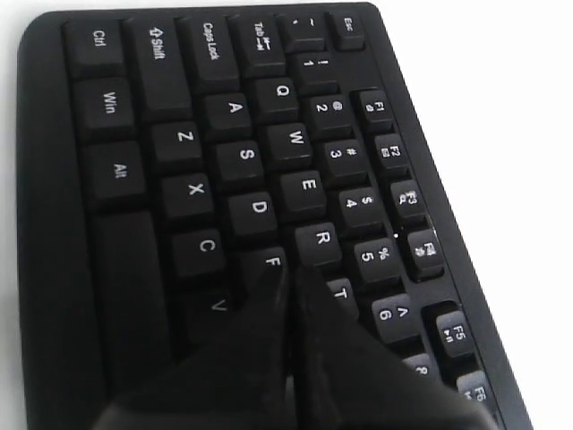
[request] Tell me whether the keyboard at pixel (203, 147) is left or right of the end effector. Return JSON.
[reply] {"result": "left"}
[request] With 8 cm more along my pointing direction, would I still be short of the keyboard? Return JSON.
[reply] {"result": false}
[request] In the hand cam, gripper up or down to aim squarely at the keyboard? Return JSON.
[reply] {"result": "up"}
